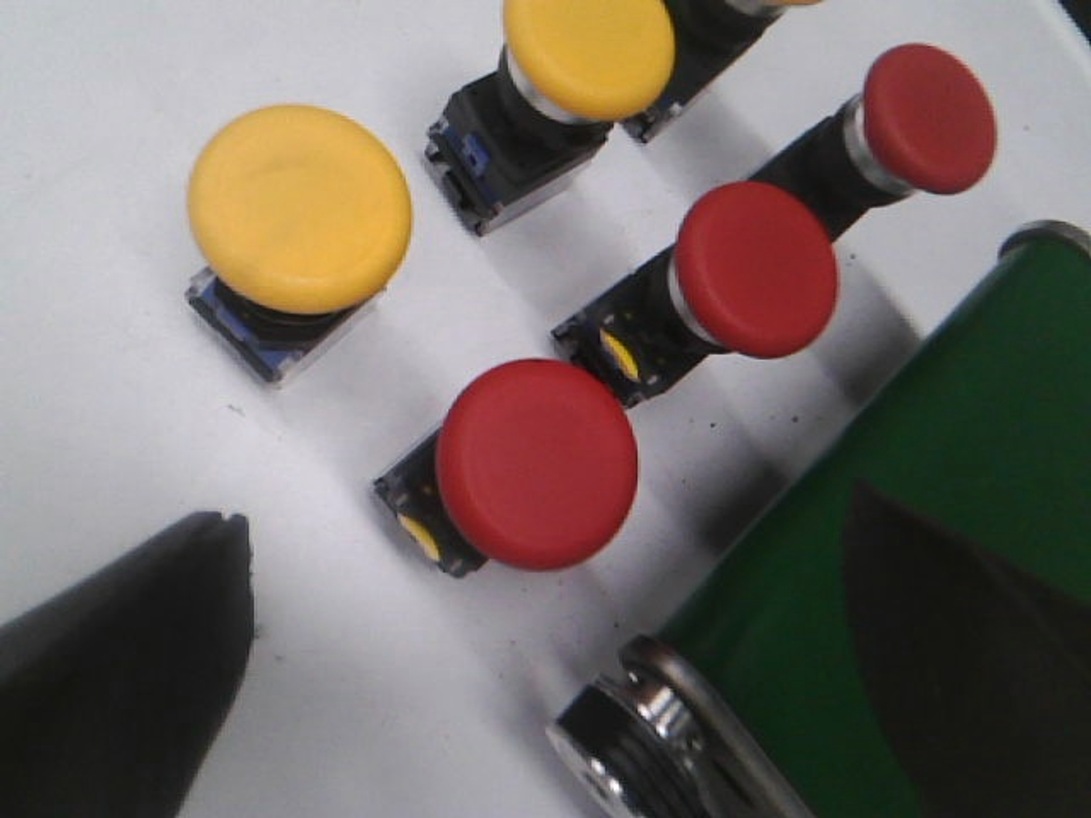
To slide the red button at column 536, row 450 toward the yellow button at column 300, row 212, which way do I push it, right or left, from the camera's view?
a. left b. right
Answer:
a
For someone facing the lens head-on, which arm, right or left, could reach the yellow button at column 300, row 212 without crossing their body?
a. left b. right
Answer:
b
